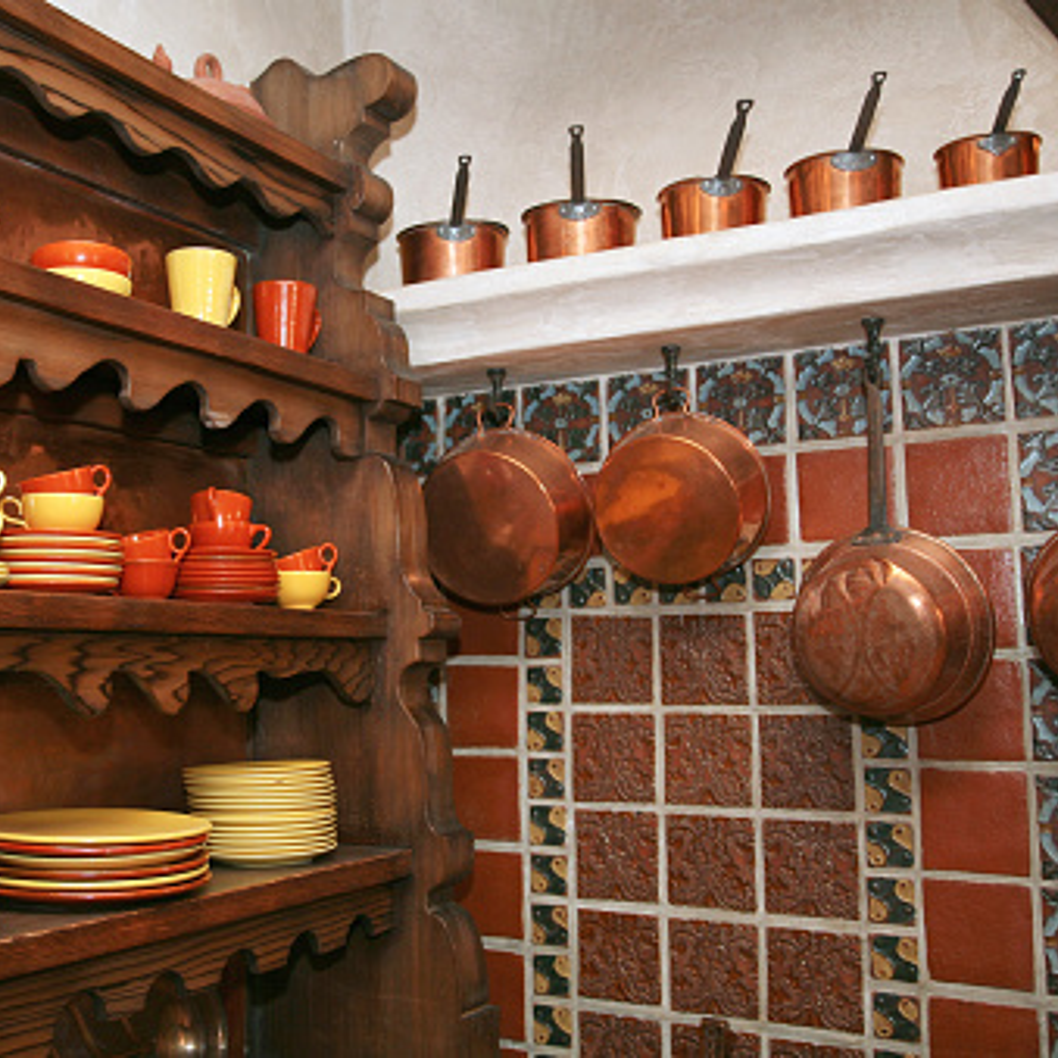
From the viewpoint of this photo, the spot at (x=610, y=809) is 2.6 m away.
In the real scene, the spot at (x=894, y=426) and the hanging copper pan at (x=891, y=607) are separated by 0.3 m, point to point.
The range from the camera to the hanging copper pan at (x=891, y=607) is 2.3 m.
